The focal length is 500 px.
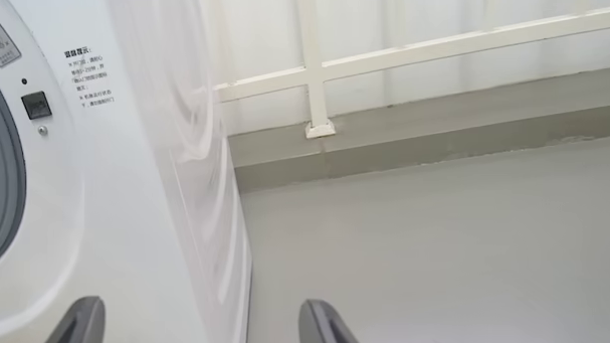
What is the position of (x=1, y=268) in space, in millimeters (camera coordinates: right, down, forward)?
(-319, 100, 461)

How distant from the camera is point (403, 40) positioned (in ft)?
4.189

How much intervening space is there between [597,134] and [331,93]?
0.602 meters

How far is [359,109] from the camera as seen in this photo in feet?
4.662

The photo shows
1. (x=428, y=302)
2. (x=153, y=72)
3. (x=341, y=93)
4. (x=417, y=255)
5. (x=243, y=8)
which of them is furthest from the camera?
(x=341, y=93)

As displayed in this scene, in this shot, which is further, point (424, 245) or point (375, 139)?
point (375, 139)

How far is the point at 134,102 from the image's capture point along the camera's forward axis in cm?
38.6

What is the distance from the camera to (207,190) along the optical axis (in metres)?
0.595

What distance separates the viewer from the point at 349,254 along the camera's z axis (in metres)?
0.949

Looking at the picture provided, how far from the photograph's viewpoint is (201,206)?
0.548m

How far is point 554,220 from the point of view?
977 mm

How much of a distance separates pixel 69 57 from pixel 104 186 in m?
0.113

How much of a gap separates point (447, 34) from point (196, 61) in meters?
0.834

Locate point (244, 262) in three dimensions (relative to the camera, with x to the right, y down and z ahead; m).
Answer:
(-0.097, 0.147, 0.798)

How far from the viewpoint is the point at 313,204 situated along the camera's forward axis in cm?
114.9

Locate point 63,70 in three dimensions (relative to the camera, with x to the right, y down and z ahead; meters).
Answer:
(-0.188, -0.082, 0.368)

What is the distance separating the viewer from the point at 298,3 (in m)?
1.170

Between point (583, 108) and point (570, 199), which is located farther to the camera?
point (583, 108)

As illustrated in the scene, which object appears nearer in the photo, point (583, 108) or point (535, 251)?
point (535, 251)

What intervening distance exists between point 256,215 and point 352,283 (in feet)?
1.103

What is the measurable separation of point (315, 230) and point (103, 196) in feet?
2.188

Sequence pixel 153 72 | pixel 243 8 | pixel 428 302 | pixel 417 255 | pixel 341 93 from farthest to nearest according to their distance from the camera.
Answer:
1. pixel 341 93
2. pixel 243 8
3. pixel 417 255
4. pixel 428 302
5. pixel 153 72

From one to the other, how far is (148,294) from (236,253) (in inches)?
11.22
